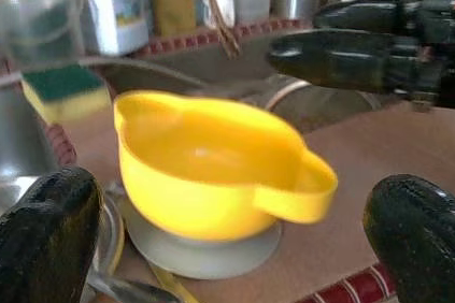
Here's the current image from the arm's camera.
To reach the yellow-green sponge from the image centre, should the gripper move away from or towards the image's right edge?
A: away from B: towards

A

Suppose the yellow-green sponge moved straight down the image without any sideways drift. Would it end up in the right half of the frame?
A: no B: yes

A

